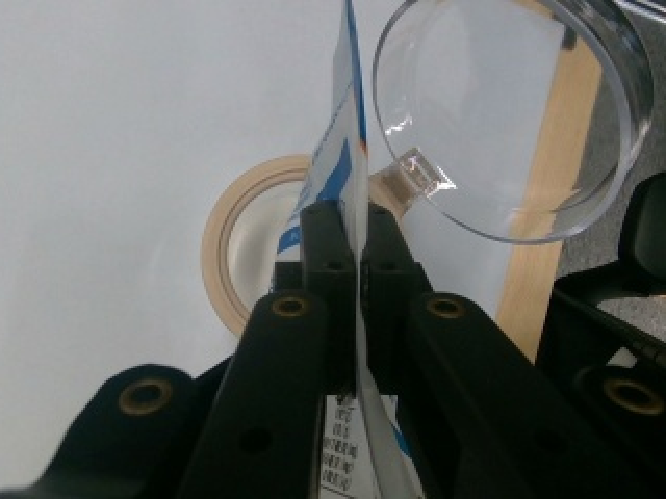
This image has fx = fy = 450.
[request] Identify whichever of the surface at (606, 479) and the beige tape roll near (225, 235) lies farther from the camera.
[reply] The beige tape roll near (225, 235).
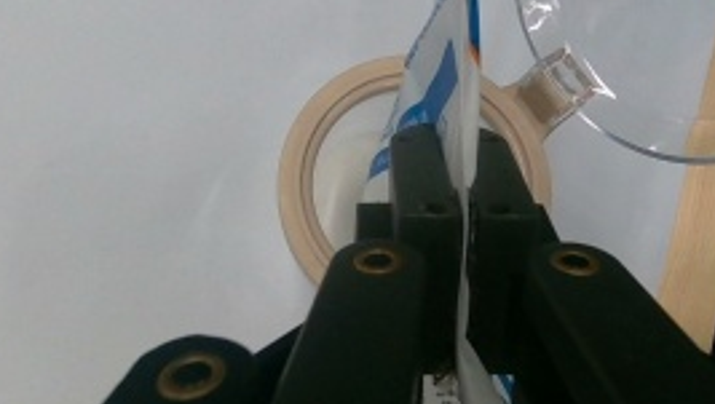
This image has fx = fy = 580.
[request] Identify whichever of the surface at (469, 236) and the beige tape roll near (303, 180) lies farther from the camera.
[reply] The beige tape roll near (303, 180).
